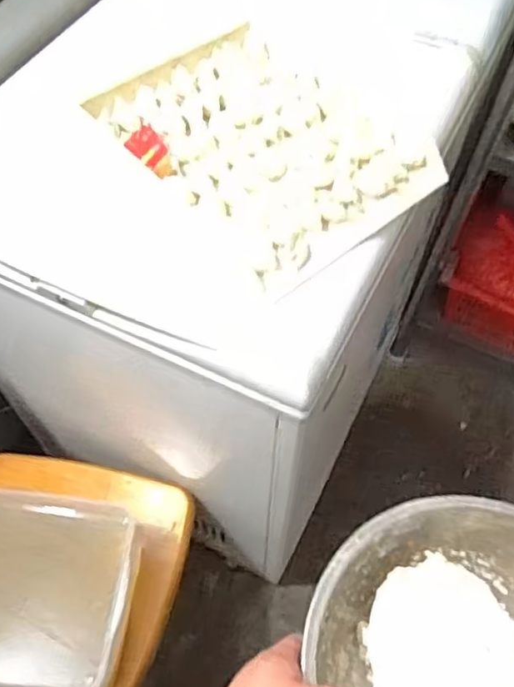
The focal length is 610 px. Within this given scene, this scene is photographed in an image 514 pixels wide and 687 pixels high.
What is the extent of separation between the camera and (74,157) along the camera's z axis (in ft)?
2.407

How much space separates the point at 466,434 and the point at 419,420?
12.7cm

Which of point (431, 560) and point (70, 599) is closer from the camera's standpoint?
point (431, 560)

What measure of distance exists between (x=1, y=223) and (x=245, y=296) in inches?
12.66

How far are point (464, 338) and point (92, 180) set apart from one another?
1211mm

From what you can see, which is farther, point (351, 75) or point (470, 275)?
point (470, 275)

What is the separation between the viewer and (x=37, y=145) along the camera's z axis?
2.446 ft

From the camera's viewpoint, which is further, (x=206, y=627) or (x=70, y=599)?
(x=206, y=627)

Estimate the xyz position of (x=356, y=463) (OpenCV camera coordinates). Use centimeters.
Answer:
(27.3, 33.2, 169.9)

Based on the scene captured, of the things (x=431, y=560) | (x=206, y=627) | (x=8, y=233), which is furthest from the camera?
(x=206, y=627)

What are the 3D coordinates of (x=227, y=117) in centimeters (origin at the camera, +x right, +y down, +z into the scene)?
(-3.7, -28.8, 78.4)

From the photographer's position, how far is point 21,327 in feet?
3.473

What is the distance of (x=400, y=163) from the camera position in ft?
2.431

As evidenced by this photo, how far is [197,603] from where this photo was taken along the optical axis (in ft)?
4.684

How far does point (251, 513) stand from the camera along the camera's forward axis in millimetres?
1162

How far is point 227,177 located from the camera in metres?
0.730

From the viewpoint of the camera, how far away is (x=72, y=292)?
684 mm

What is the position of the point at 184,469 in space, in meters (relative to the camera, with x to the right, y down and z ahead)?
(-0.132, 0.229, 1.110)

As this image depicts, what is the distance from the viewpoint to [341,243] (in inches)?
27.00

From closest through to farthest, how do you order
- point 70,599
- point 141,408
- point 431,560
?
point 431,560, point 70,599, point 141,408

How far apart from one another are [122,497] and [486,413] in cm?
103.6

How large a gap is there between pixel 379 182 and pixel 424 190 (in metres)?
0.055

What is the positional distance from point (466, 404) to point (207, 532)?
81.8 centimetres
